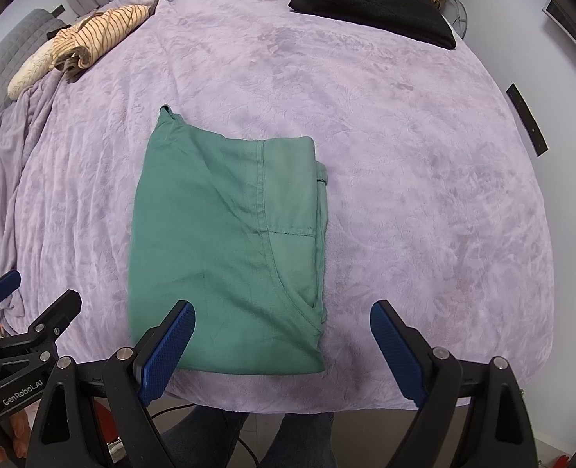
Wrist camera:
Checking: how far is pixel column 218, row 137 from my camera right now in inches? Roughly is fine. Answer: Looks like 11 in.
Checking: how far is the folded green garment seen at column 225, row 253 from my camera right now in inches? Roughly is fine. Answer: Looks like 10 in.
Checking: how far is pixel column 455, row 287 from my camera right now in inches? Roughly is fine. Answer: Looks like 10 in.
